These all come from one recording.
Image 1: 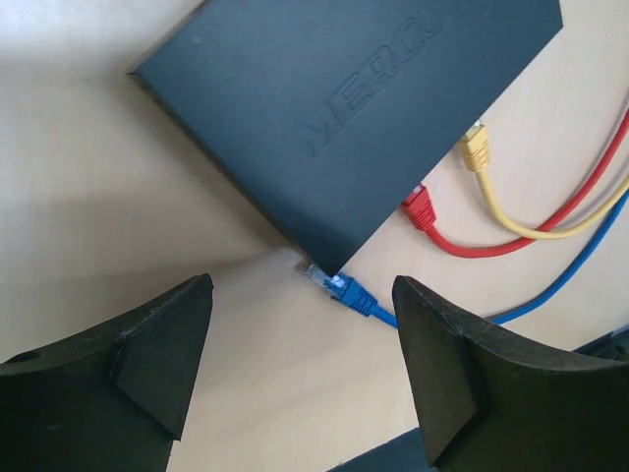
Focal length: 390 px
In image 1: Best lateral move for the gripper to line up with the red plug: right.
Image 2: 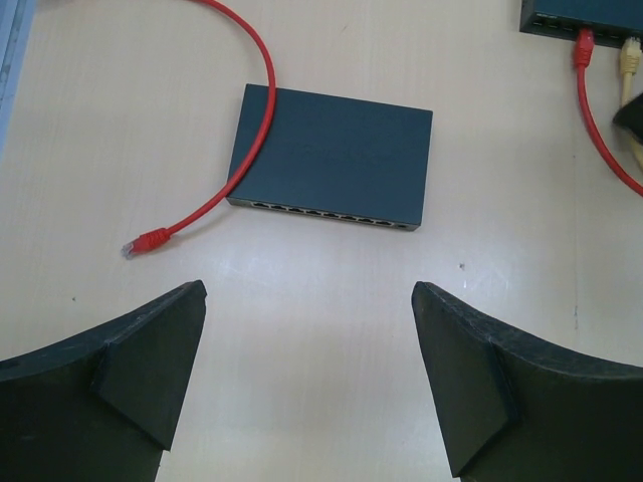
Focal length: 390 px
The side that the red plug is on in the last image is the right.
